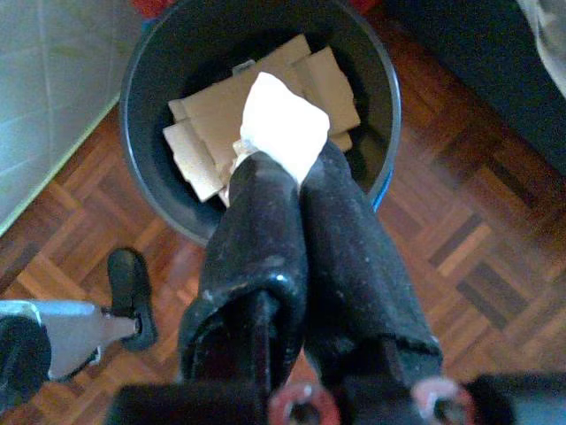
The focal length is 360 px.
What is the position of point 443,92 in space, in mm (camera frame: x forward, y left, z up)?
(630, -300, 211)

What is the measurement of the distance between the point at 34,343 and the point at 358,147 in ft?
1.31

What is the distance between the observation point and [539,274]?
65.2cm

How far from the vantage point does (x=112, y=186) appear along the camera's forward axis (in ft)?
2.22

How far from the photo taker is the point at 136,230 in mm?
680

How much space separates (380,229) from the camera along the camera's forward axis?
0.07 meters

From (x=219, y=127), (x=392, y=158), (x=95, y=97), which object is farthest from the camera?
(x=95, y=97)

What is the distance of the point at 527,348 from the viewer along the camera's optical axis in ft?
2.18

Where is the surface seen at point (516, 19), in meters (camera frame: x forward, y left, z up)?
(0.358, -0.247, 0.196)

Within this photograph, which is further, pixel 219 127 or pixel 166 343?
pixel 166 343

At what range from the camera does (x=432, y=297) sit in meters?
0.67

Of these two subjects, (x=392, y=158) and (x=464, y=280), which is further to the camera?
(x=464, y=280)

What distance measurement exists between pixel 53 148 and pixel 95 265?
23.2 centimetres

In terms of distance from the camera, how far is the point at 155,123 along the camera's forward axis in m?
0.47

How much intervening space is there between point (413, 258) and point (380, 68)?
16.00 inches

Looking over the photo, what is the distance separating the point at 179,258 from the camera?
67.7 centimetres

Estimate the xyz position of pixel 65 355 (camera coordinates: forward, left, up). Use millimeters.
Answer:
(397, 238, -164)

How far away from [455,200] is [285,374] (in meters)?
0.67

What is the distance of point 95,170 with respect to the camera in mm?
676

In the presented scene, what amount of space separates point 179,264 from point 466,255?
0.55 metres

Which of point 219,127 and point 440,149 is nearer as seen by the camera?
point 219,127

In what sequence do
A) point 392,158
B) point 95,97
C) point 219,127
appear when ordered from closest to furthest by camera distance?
point 392,158, point 219,127, point 95,97

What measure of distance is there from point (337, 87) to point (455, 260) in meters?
0.43
